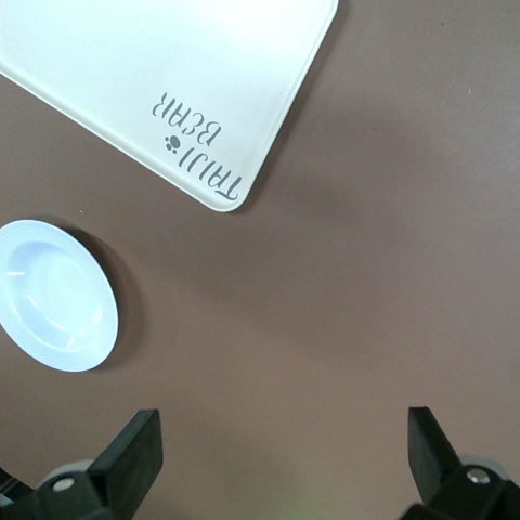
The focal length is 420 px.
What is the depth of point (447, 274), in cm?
43.6
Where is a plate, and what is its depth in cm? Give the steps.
Position in the image: (51, 296)
Opposite edges: (4, 226), (97, 365)
Apparent span = sqrt((97 - 4)^2 + (365 - 226)^2) = 167 px
True span ≈ 21.9 cm
Distance = focal length * true span / apparent span = 420 * 21.9 / 167 = 55.1 cm
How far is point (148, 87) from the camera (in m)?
0.464
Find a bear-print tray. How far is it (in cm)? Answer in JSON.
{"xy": [128, 77], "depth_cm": 46.8}
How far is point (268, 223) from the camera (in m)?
0.476
